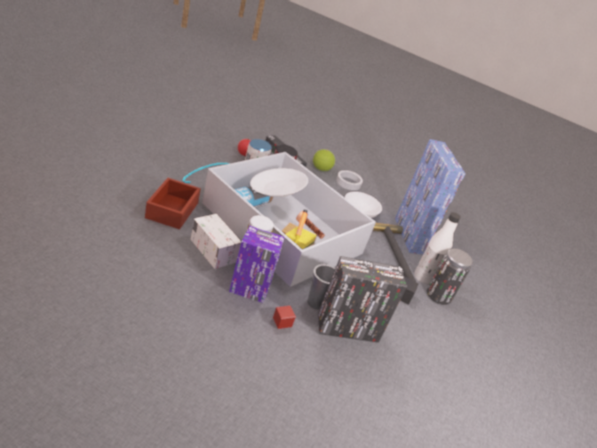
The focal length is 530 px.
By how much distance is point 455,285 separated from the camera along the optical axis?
142.8 centimetres

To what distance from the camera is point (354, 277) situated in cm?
116.5

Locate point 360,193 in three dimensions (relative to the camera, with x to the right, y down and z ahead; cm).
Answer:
(21.0, -10.4, 178.5)

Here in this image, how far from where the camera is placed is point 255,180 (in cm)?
159.6

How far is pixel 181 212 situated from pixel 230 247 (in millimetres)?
183

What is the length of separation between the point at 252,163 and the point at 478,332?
0.818 meters

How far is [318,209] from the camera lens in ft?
5.436

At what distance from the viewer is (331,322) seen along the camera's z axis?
4.087 feet

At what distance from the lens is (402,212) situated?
173.2 centimetres

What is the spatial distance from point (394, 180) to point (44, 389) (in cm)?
140.0

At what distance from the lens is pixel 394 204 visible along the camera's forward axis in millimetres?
1867

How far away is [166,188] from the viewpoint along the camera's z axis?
60.69 inches

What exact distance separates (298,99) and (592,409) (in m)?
1.690

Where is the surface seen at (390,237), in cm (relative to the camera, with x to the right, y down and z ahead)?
(28.9, 4.3, 164.4)

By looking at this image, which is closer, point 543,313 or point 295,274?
point 295,274

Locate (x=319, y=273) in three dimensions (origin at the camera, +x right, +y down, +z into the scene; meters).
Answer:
(0.053, 0.124, 1.330)

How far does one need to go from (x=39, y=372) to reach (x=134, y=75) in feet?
4.769

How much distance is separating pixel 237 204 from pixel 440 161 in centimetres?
60.0

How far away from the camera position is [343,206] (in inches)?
62.11
